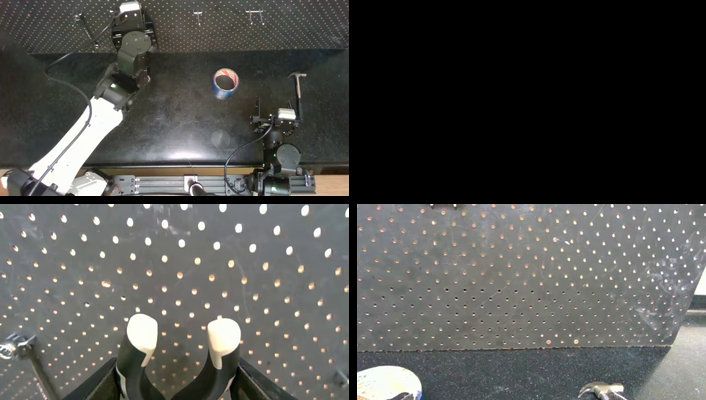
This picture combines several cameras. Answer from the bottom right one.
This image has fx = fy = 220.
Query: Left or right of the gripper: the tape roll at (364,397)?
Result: left
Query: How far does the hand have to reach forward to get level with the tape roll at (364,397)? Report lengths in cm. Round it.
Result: 11 centimeters
